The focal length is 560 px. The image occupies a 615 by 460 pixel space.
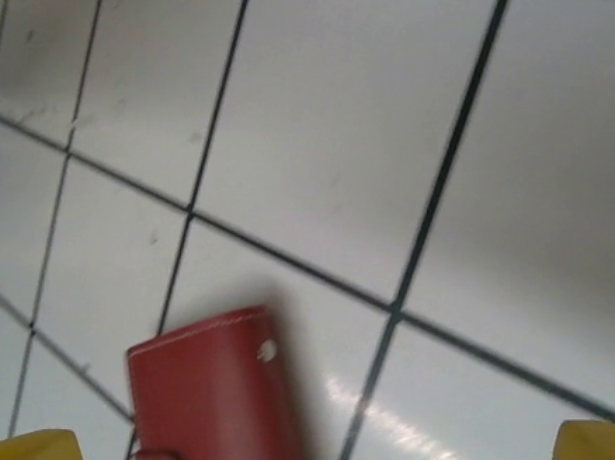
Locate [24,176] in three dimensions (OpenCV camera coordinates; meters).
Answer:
(-0.159, -0.030, 0.310)

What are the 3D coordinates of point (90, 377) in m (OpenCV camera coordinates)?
(-0.106, 0.072, 0.266)

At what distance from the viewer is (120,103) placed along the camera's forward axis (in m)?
0.259

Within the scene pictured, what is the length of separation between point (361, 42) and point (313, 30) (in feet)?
0.069

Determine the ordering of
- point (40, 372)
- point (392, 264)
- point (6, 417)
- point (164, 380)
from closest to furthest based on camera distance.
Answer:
point (392, 264)
point (164, 380)
point (40, 372)
point (6, 417)

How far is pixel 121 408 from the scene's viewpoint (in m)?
0.251

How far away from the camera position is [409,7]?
173 mm

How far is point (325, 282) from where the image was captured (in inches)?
7.34

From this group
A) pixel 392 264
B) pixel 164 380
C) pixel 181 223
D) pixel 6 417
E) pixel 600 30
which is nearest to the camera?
pixel 600 30

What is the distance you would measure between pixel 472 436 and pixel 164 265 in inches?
5.58

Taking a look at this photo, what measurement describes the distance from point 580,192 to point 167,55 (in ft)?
0.575

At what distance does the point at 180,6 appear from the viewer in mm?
236

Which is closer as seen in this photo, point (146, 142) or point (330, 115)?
point (330, 115)

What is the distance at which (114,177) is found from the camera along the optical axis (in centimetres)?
25.9

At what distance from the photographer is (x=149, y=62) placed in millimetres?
247

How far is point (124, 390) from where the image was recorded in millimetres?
250

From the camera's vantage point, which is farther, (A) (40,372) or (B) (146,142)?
(A) (40,372)

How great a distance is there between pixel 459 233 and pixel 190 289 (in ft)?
0.379

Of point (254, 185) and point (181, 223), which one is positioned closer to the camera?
point (254, 185)

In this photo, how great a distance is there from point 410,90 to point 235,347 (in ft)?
0.327

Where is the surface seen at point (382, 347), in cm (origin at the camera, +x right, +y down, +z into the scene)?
(2.3, 3.7, 17.2)

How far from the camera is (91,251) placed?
0.269 metres
